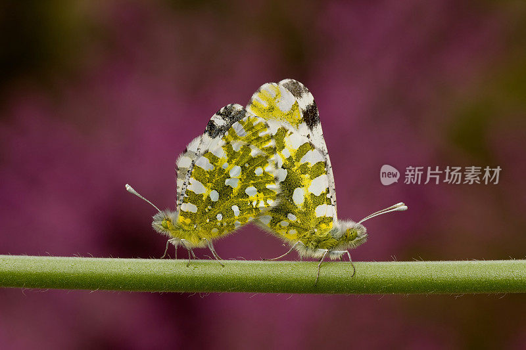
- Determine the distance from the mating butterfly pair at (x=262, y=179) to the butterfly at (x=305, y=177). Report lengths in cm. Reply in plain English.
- The mating butterfly pair at (x=262, y=179) and the butterfly at (x=305, y=177) are 0.9 centimeters apart.
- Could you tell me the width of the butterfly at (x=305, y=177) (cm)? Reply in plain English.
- The butterfly at (x=305, y=177) measures 2.3 centimeters across.
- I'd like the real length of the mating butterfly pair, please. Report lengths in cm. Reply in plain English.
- The actual length of the mating butterfly pair is close to 4.4 centimeters.
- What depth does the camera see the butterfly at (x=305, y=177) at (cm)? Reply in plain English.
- The photo places the butterfly at (x=305, y=177) at a depth of 15.7 centimeters.
